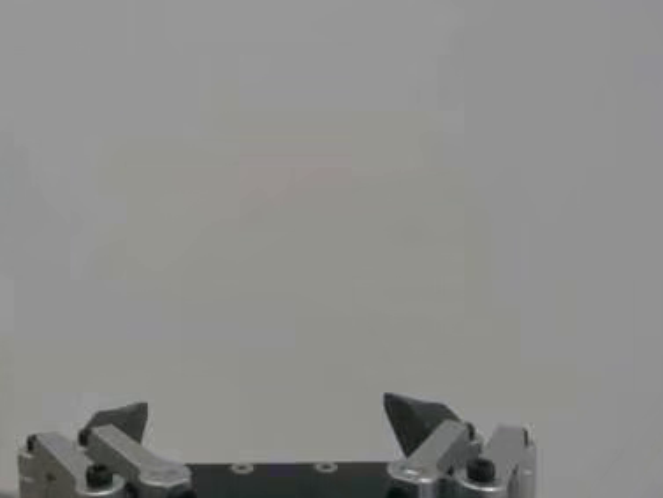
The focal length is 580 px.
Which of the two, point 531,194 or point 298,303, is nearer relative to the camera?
point 531,194

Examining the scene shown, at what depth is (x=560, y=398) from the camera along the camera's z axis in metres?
0.48

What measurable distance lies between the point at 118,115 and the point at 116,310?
0.989 ft

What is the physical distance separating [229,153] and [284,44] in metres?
0.15

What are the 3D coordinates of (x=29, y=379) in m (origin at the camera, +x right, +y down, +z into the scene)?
(-0.428, 0.184, 0.766)

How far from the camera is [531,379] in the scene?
0.49 metres

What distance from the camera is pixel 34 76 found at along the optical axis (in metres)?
0.97

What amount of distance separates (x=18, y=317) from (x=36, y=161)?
0.866 feet

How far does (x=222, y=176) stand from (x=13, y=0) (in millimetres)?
726

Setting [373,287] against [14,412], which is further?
[14,412]

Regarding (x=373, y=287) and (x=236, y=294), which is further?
(x=236, y=294)

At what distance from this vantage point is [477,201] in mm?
547

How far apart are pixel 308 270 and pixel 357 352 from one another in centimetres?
10.4

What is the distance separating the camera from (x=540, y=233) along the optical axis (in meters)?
0.52

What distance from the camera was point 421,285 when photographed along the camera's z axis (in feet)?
1.82

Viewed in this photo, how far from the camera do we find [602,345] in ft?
1.56

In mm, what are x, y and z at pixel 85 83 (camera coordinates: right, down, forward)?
(-395, -266, 897)

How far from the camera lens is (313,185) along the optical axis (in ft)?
2.09

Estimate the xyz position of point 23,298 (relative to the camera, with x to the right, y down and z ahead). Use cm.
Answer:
(-46.4, 7.4, 82.1)

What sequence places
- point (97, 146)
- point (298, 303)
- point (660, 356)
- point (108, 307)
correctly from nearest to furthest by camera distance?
point (660, 356) < point (298, 303) < point (108, 307) < point (97, 146)

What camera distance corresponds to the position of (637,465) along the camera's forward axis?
0.45m

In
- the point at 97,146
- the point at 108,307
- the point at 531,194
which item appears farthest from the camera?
the point at 97,146

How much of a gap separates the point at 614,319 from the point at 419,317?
0.15m
